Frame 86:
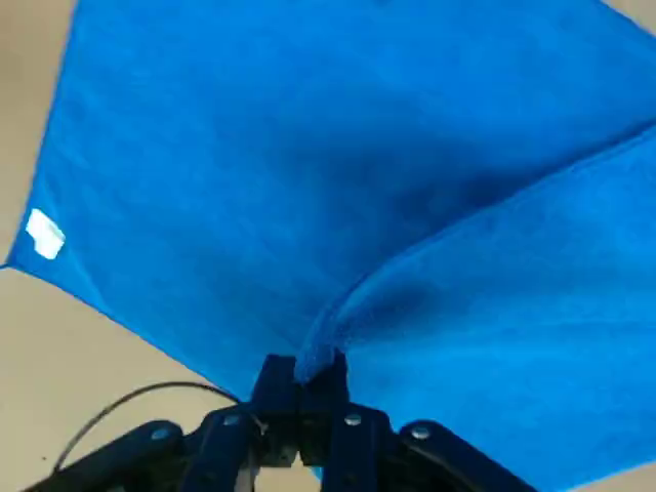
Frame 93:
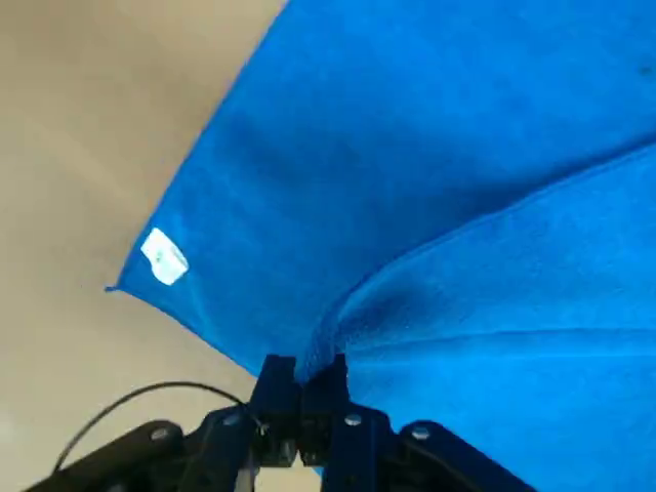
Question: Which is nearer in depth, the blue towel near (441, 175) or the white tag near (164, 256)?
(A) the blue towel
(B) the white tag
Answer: A

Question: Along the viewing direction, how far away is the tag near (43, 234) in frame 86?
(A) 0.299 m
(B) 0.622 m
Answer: A

